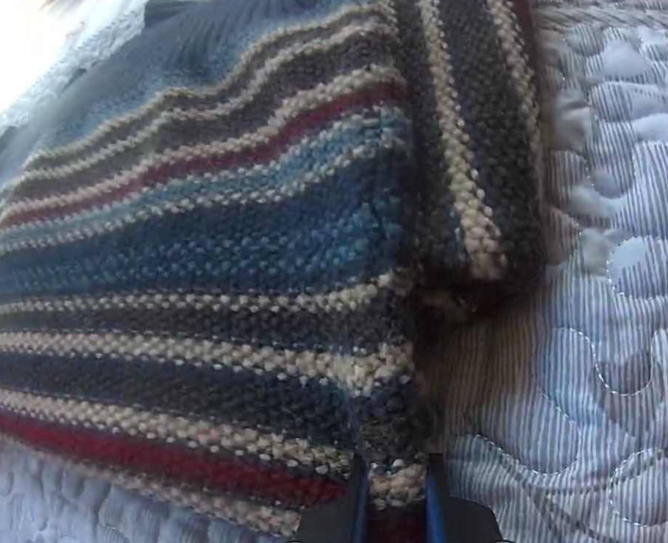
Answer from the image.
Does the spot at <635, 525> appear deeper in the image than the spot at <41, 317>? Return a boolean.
false
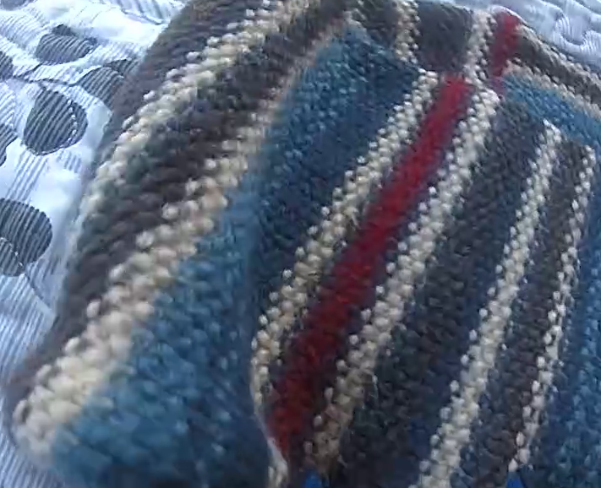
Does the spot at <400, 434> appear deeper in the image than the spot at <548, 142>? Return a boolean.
false
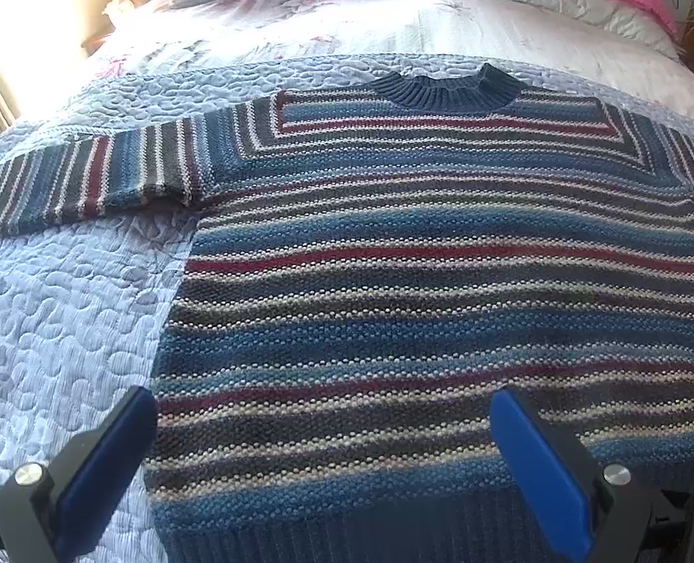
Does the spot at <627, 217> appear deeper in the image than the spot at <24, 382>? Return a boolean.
true
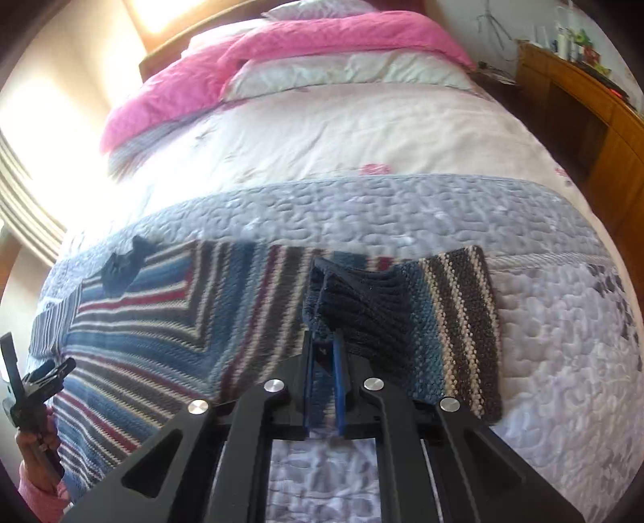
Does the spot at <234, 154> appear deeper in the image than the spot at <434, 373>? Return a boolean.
true
